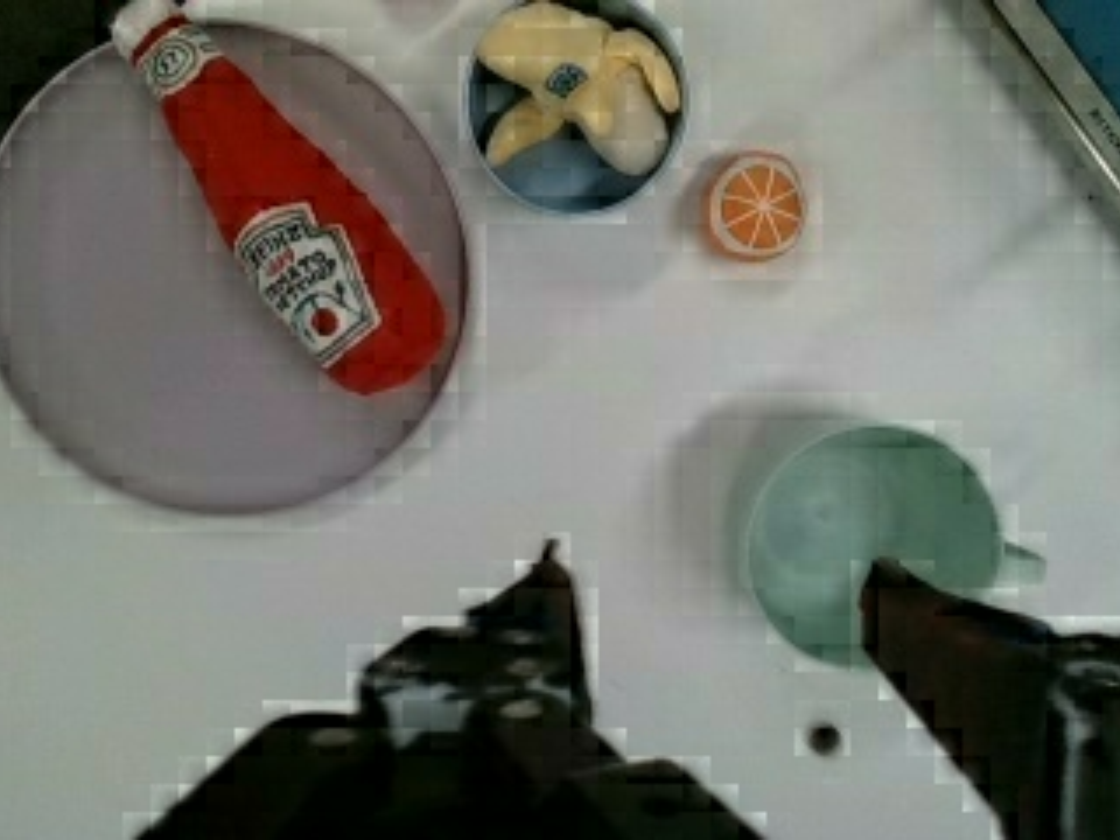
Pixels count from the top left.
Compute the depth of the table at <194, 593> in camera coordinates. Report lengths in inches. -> 23 inches.
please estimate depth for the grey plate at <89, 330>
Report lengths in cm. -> 57 centimetres.
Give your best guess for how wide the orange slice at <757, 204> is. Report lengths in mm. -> 51 millimetres.
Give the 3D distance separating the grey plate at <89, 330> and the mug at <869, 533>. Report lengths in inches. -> 17 inches.
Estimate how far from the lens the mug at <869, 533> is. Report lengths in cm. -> 57 centimetres.
